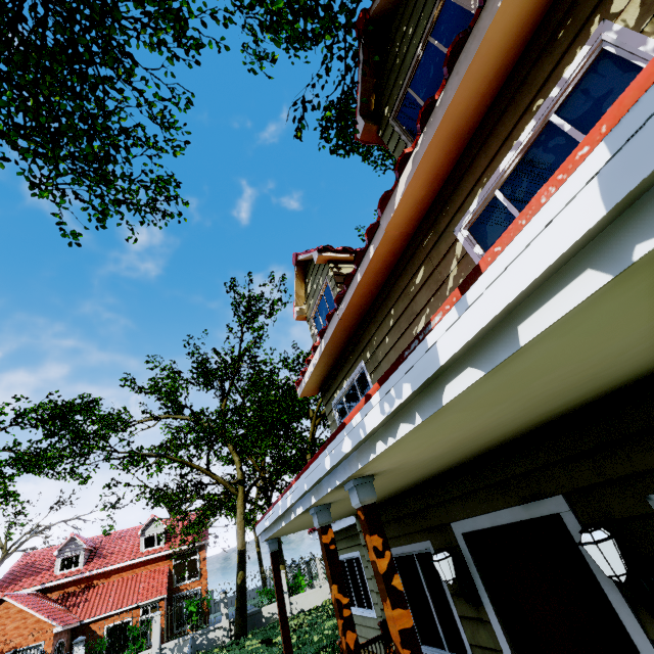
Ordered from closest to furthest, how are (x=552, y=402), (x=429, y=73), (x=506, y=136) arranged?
(x=552, y=402) < (x=506, y=136) < (x=429, y=73)

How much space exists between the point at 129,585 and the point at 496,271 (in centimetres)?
3676

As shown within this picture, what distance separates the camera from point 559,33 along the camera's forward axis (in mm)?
2812

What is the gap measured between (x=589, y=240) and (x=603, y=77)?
279 cm

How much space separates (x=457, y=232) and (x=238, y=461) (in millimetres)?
21550

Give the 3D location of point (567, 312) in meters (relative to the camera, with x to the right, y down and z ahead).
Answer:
(0.73, -0.05, 0.99)

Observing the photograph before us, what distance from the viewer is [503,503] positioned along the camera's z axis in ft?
11.5

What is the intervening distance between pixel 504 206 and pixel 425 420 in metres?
2.82

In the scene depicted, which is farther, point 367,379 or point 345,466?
point 367,379

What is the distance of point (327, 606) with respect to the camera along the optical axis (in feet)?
58.2

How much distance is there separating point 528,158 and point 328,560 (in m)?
4.43

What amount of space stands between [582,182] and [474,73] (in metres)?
3.15

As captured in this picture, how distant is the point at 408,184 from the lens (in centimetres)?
400

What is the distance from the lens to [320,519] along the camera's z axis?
3.49 m

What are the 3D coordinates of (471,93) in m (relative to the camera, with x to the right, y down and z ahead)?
(1.46, -2.36, 3.31)

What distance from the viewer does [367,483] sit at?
2664 mm

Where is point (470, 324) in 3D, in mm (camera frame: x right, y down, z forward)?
(553, -10, 1259)

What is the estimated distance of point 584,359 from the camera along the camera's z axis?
1488 mm

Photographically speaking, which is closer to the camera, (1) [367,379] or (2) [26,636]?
(1) [367,379]

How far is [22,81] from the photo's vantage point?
4.23m

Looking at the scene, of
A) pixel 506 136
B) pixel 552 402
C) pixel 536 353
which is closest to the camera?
pixel 536 353

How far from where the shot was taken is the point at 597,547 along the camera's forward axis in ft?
7.89

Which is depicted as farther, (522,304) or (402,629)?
(402,629)
